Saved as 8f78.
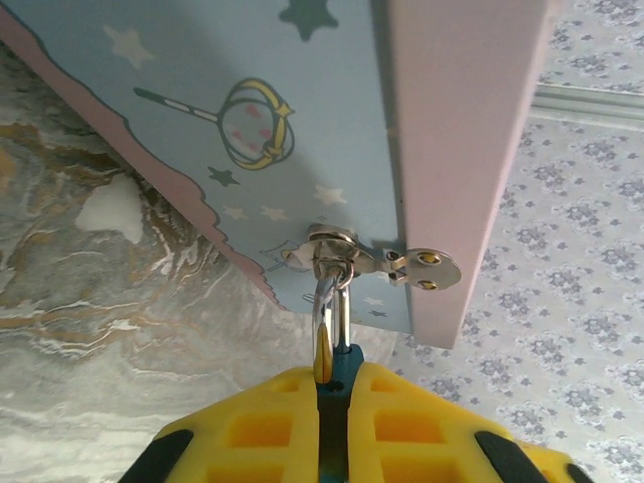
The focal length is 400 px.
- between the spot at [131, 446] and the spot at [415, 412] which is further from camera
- I'd go with the spot at [131, 446].
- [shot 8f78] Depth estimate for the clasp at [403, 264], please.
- About 3.3 inches from the camera.
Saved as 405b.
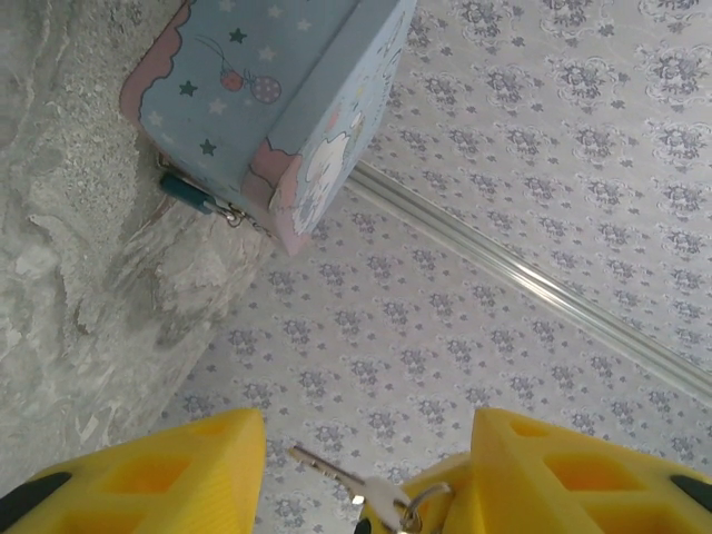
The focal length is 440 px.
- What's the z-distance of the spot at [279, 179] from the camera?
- It's roughly 6.7 inches from the lens.
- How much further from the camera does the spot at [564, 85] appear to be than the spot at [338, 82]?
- Depth difference is 12.2 inches.
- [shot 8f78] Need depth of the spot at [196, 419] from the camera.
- About 2.6 inches.
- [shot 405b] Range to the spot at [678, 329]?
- Approximately 29.9 inches.
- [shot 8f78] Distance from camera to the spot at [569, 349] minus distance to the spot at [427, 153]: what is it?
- Approximately 22.3 inches.
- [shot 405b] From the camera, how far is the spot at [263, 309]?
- The spot at [263, 309] sits about 28.1 inches away.
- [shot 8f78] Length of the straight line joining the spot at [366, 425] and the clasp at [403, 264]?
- It comes to 1.3 inches.
